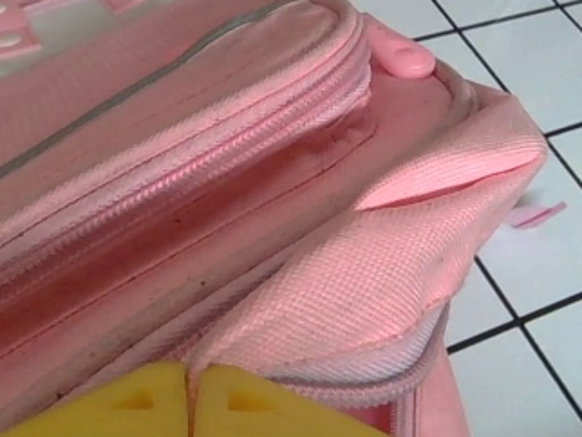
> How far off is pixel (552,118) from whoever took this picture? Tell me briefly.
Depth: 50.8 centimetres.
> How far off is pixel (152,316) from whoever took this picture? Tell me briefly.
Depth: 12.0 centimetres.
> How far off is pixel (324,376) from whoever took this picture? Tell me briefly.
Depth: 9.9 centimetres.
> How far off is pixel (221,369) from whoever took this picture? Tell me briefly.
Depth: 9.1 centimetres.
